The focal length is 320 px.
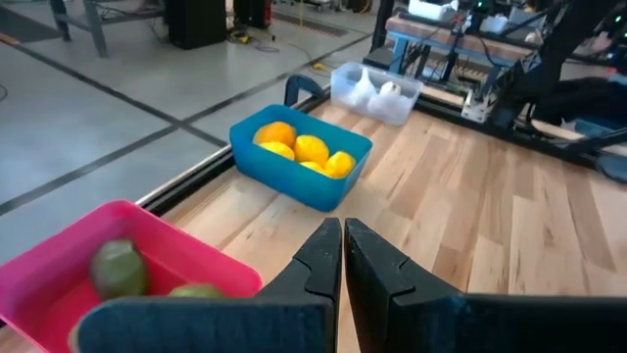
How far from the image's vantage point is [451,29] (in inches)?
60.71

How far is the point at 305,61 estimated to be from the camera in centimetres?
349.3

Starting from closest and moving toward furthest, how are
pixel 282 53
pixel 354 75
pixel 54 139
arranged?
pixel 354 75, pixel 54 139, pixel 282 53

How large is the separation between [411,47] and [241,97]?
1.468 meters

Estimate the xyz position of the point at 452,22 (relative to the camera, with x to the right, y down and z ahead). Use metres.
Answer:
(0.694, -0.797, 1.598)

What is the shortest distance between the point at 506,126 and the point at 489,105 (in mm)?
101

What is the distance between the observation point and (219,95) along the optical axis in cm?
261.4

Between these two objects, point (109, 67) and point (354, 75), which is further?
point (109, 67)

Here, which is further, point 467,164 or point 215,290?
point 467,164

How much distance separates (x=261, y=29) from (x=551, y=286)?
447.9cm

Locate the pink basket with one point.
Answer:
(151, 263)

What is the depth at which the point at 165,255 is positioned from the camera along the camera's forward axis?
328mm

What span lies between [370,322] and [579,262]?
50.2 centimetres

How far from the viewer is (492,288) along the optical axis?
1.226 ft

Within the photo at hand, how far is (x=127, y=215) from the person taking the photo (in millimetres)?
321

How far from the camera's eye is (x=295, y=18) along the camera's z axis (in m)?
4.908

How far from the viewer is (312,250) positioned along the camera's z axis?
0.078 meters

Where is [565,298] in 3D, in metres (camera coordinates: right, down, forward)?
(0.028, 0.014, 0.036)
